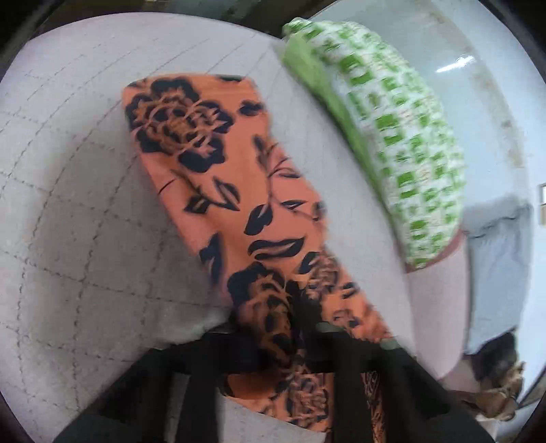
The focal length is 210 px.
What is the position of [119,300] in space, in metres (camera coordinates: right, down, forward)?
(-0.076, 0.033, 0.080)

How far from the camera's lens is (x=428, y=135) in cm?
24.1

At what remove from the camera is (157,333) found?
0.089m

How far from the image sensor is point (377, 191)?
1.095ft

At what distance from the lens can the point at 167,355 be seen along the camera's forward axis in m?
0.068

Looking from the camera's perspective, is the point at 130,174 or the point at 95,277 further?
the point at 130,174

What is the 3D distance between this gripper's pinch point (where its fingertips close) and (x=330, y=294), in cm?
7.7

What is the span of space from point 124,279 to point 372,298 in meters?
0.295

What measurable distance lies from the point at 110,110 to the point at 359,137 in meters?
0.304

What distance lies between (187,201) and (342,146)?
287mm

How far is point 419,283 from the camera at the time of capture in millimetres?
468

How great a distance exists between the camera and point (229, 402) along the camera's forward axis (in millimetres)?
102

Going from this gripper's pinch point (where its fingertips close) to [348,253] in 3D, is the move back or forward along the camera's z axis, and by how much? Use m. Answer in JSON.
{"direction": "forward", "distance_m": 0.109}

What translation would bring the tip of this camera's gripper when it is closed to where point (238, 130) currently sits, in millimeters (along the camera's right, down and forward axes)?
(-24, -108, 6)

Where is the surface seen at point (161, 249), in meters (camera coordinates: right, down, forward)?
(-0.060, 0.009, 0.103)

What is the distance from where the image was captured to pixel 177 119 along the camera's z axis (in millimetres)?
109

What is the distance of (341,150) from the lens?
30.1 cm

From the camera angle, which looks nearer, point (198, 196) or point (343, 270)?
point (198, 196)

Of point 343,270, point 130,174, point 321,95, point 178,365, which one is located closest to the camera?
point 178,365

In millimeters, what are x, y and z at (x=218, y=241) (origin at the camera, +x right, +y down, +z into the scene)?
(-28, 4, 110)

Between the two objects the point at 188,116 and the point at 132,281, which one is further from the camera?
the point at 188,116

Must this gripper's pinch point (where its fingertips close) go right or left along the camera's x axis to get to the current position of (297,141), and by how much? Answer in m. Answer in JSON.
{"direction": "right", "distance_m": 0.029}

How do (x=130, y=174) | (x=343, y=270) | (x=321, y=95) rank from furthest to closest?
(x=321, y=95) > (x=343, y=270) > (x=130, y=174)

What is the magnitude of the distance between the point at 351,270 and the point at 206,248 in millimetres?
188

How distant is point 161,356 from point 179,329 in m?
0.033

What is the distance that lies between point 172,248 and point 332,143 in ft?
0.891

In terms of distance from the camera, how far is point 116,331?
0.244 feet
